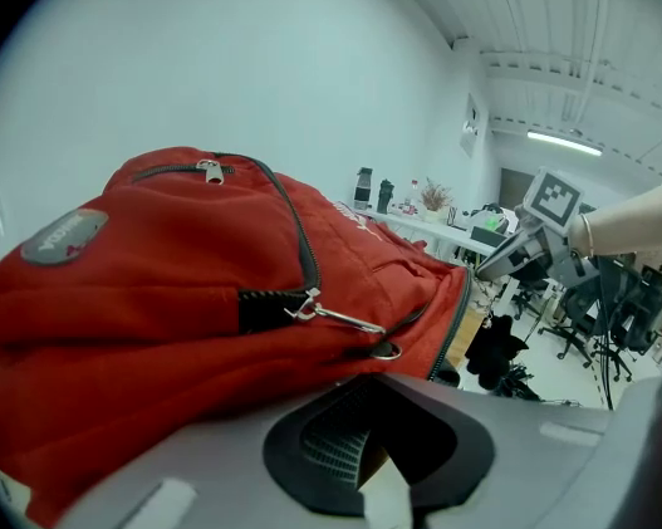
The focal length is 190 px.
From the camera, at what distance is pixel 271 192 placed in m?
0.14

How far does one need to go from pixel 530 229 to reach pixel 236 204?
320 millimetres

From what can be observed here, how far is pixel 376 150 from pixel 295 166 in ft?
1.99

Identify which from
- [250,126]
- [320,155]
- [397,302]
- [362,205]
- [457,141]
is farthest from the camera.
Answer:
[457,141]

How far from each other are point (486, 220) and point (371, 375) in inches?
78.79

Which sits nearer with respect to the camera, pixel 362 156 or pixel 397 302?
pixel 397 302

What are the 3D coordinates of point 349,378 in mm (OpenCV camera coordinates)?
(9, 63, 93)

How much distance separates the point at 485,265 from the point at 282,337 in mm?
305

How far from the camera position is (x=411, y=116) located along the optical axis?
123.3cm

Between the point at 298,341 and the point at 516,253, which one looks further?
the point at 516,253

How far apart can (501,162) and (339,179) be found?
4063mm

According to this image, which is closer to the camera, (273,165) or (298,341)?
(298,341)

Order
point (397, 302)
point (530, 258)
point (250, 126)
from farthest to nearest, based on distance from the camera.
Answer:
point (250, 126)
point (530, 258)
point (397, 302)

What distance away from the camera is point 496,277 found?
0.716ft

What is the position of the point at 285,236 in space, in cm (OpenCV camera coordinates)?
(-2.3, -1.4, 9.5)

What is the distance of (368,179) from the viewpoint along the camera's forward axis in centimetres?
105.3

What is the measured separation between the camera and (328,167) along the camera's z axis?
3.417 feet

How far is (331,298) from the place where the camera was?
103mm

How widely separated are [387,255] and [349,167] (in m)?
1.14

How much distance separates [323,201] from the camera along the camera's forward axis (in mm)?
190

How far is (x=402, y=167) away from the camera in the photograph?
1.40 metres

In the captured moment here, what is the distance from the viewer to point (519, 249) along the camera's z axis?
0.18m

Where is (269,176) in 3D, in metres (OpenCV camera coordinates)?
(-0.057, -0.080, 0.167)
